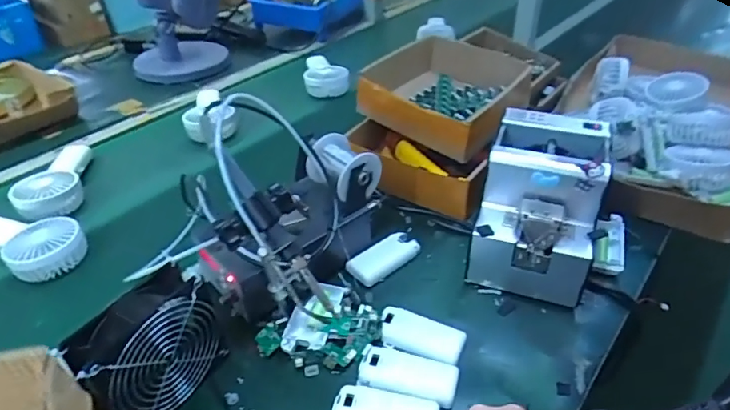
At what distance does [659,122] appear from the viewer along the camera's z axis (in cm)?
75.7

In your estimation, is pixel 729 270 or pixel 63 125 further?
pixel 63 125

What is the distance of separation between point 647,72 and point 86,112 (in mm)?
1099

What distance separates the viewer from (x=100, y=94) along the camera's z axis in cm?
104.5

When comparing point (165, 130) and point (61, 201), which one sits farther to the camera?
point (165, 130)

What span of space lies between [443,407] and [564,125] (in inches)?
14.22

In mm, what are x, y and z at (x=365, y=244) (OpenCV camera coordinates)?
(0, 49, 629)

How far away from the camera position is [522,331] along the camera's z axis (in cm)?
54.1

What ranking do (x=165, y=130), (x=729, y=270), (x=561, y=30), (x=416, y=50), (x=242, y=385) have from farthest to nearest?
(x=561, y=30) > (x=165, y=130) > (x=416, y=50) > (x=729, y=270) > (x=242, y=385)

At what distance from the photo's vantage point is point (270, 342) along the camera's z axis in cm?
52.7

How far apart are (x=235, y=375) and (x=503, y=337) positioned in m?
0.278

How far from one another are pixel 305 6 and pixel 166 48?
0.377 metres

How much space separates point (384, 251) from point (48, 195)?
1.537 feet

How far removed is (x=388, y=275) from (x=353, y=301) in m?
0.058

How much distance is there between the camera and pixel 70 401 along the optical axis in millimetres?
331

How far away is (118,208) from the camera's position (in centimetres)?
78.3

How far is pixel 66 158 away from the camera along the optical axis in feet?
2.570

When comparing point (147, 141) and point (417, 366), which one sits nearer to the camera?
point (417, 366)

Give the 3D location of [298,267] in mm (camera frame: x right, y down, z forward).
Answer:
(-58, 55, 441)

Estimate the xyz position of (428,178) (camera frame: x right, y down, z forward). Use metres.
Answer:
(0.088, -0.036, 0.702)

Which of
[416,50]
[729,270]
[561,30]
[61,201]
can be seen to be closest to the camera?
[729,270]

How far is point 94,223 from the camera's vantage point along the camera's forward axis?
752 millimetres

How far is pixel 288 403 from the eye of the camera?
1.588 ft
